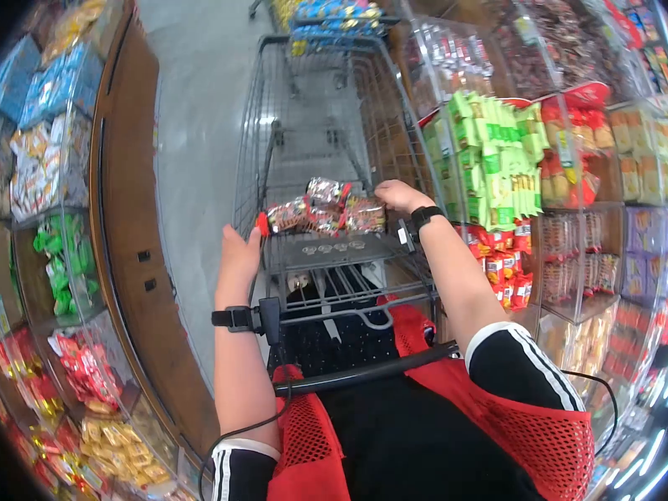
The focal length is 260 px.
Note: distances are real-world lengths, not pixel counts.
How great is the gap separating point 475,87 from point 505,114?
16.4cm

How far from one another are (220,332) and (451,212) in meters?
0.606

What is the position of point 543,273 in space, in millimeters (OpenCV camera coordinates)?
(646, 80, 598)

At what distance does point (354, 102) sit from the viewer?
1.340 metres

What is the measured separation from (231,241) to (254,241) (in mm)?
43

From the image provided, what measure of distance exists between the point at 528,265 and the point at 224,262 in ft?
2.740

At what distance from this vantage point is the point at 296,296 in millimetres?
1253

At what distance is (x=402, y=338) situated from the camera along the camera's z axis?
0.498m

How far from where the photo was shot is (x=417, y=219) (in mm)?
438

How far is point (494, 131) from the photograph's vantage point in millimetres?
475

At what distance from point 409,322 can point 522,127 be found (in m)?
0.577

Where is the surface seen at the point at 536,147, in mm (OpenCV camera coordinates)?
(518, -262, 464)

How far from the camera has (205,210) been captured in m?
1.204

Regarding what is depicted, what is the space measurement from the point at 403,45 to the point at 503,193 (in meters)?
0.618

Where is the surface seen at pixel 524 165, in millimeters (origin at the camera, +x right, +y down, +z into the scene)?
(490, -218, 501)

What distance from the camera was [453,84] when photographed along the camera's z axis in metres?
0.556

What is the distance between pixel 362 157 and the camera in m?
1.335

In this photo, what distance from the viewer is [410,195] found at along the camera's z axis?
473 millimetres
